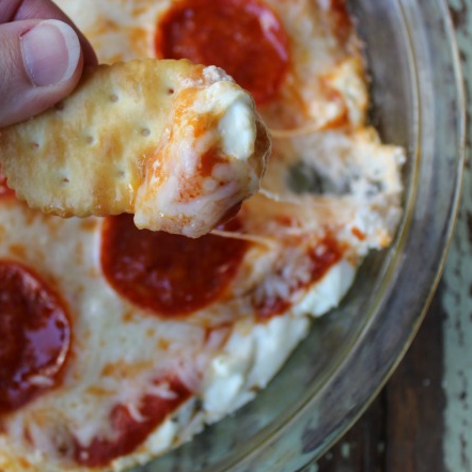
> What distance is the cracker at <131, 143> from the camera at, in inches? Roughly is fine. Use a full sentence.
The depth of the cracker at <131, 143> is 11 inches.
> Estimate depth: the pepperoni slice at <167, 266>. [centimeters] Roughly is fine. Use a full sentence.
The pepperoni slice at <167, 266> lies at roughly 33 centimeters from the camera.
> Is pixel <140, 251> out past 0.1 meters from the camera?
Yes
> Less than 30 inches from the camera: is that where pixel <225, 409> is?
Yes
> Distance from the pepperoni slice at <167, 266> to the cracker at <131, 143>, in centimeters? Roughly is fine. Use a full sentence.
The cracker at <131, 143> and the pepperoni slice at <167, 266> sit about 6 centimeters from each other.
